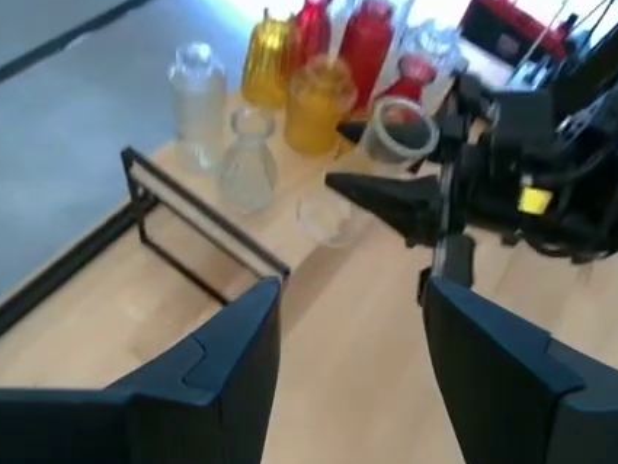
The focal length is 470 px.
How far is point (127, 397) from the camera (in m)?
0.035
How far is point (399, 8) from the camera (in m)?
0.565
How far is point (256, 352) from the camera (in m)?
0.075
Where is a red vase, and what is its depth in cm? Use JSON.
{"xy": [370, 32], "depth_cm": 48.9}
